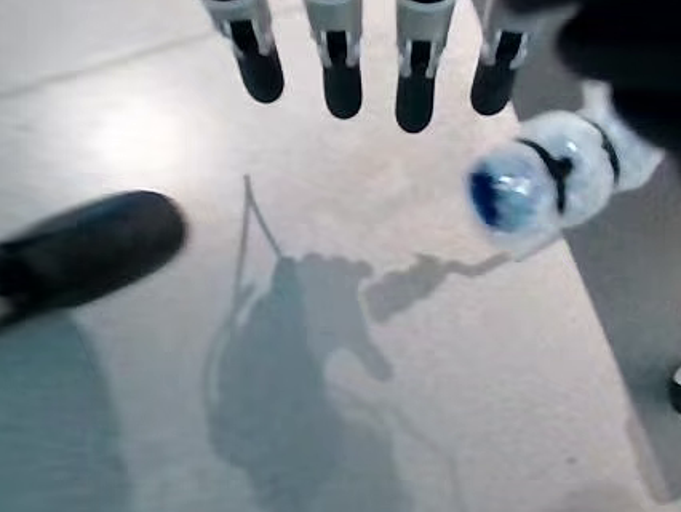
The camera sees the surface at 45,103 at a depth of 46.3 cm.
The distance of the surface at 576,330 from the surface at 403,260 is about 22.0 cm.
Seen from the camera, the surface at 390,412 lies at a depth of 48.2 cm.
